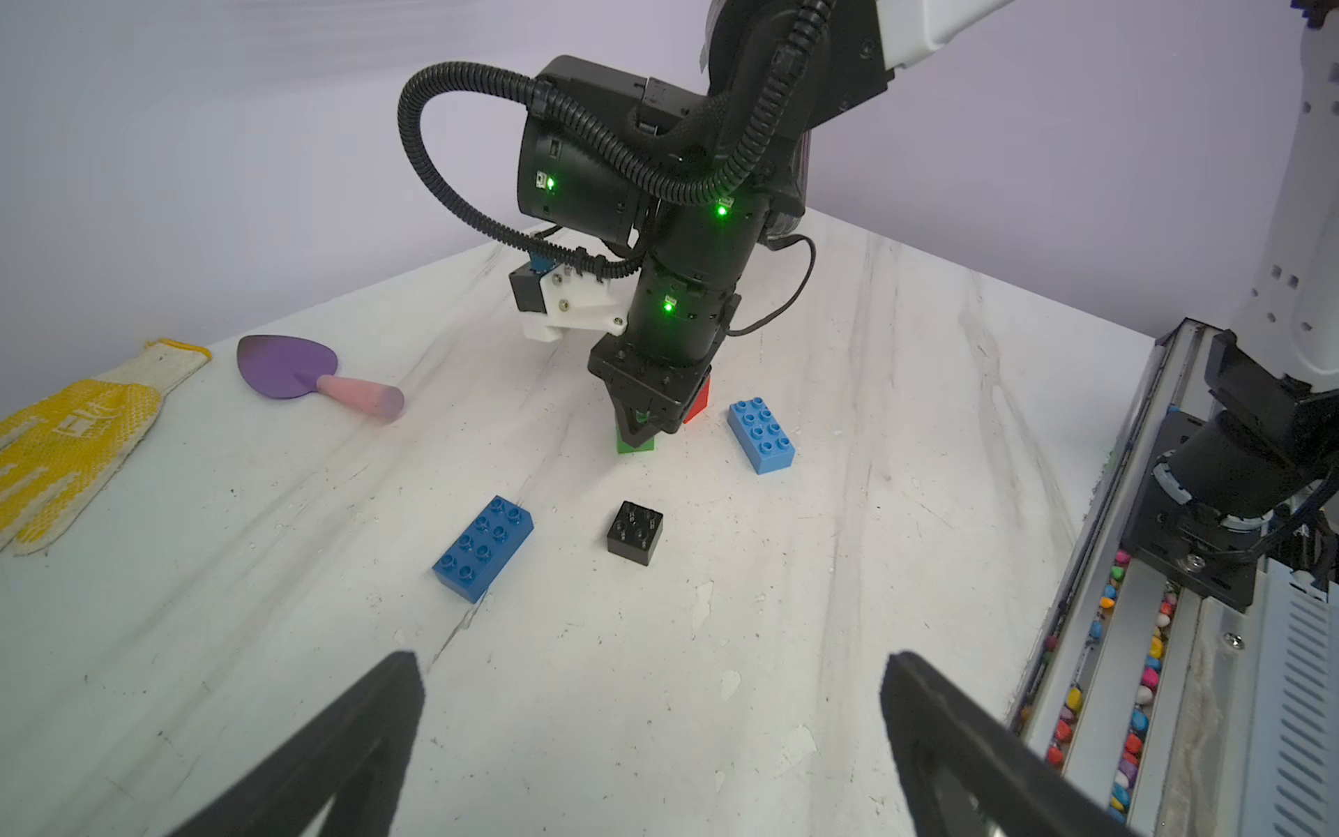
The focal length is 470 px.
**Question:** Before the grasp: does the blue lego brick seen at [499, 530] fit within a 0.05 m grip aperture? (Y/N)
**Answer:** Y

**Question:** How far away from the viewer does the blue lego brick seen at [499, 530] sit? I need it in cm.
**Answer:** 33.3 cm

